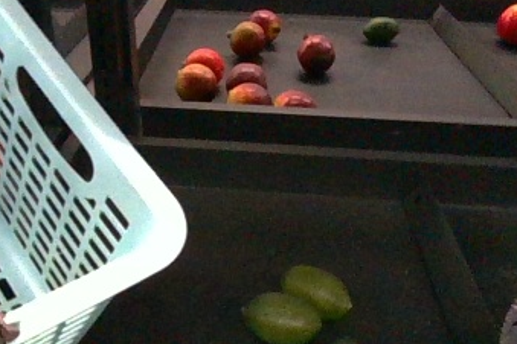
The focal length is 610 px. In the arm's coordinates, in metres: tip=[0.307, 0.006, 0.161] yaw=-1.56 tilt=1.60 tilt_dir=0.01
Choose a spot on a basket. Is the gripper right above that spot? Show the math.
Basket: pixel (8, 114)
Where the gripper would land: below the image
Error right in the image ≈ -0.151 m
Error up in the image ≈ 0.359 m
Image right, in the arm's axes = (cos(yaw), sin(yaw)) = (cos(-1.56), sin(-1.56)) = (0.011, -1.000)
Image up, in the arm's axes = (-sin(yaw), cos(yaw)) = (1.000, 0.011)
Move = error right × image right + error up × image up = -0.151 × (0.011, -1.000) + 0.359 × (1.000, 0.011) = (0.357, 0.155) m
New position = tip + move = (0.307, 0.006) + (0.357, 0.155) = (0.664, 0.161) m
Distance to move = √(0.357² + 0.155²) = 0.389 m
Lined up (within 0.02 m)? 0.389 ≥ 0.02, so no
